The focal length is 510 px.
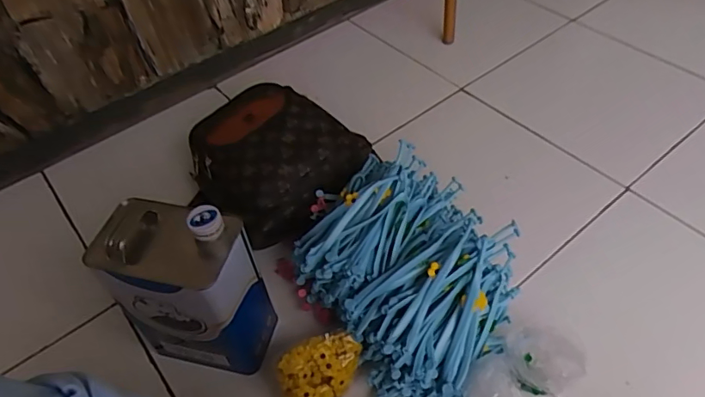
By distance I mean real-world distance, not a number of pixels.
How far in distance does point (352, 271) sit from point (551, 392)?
0.299m

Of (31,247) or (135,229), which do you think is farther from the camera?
(31,247)

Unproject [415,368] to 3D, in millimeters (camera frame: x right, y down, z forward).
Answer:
(79, 213, 640)

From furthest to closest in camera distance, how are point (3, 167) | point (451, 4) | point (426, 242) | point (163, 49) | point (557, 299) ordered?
point (451, 4) > point (163, 49) > point (3, 167) > point (557, 299) > point (426, 242)

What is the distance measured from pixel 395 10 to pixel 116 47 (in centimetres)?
70.2

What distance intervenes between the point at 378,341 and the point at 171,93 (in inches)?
28.15

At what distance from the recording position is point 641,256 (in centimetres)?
76.3

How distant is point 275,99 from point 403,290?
383mm

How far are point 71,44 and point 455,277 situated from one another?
767 mm

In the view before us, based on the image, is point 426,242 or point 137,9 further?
point 137,9

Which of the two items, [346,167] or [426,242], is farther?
[346,167]

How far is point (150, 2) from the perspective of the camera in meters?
0.952

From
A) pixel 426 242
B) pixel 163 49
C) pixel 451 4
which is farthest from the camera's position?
pixel 451 4

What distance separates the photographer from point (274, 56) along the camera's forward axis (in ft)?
3.777

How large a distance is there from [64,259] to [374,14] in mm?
904

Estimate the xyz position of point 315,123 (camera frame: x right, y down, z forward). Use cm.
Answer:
(-5.9, -12.1, 82.2)

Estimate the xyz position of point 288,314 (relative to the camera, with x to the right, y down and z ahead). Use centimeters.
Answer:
(-9.6, 17.4, 76.7)

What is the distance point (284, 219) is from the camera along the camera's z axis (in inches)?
31.14

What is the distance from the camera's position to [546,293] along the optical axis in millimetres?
768

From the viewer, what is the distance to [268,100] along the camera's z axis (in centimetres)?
83.4

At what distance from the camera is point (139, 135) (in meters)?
1.042

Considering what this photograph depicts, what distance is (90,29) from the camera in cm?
90.7

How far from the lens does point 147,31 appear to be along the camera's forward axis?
97.7 cm
